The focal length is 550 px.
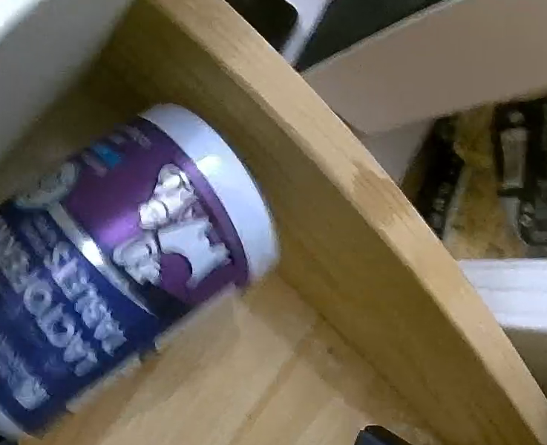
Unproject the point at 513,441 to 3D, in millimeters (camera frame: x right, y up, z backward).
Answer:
(112, -92, -217)

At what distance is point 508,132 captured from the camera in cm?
48.6

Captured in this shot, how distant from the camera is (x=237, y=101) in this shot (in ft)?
0.46

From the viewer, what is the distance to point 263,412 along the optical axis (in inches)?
8.22

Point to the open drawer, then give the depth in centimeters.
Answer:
[341, 218], 15.9 centimeters

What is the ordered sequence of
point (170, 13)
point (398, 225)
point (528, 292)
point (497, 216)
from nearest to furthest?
point (170, 13) → point (398, 225) → point (528, 292) → point (497, 216)

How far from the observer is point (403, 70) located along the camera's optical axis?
389 millimetres

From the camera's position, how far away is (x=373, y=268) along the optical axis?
0.566 feet

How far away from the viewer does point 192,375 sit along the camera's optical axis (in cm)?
19.2

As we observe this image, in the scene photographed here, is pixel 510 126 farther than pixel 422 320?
Yes

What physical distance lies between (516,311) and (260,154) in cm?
12.6

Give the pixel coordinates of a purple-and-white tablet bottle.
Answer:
[82,278]

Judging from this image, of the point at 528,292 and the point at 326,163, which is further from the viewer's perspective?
the point at 528,292

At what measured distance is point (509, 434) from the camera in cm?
21.4

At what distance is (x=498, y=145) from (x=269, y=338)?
0.38 meters

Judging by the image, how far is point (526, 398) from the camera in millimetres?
188

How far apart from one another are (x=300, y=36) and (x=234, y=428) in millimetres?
374

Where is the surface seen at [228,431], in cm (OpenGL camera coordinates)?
(-1.6, -8.0, -20.0)

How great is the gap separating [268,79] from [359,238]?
5.5 cm
